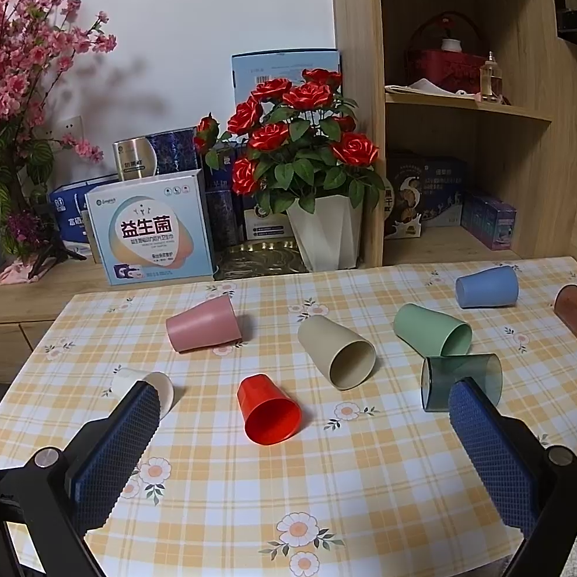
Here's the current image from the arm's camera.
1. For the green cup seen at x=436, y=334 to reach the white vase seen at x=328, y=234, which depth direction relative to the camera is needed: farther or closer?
farther
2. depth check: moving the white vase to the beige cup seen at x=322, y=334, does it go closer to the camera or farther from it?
closer
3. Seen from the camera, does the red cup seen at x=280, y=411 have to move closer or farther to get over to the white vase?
farther
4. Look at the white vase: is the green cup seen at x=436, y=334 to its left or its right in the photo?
right
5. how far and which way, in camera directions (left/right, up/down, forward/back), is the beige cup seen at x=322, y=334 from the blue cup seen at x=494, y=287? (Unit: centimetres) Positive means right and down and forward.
(-31.1, 5.8, -10.3)
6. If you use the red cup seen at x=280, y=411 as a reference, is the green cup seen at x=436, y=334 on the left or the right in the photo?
right
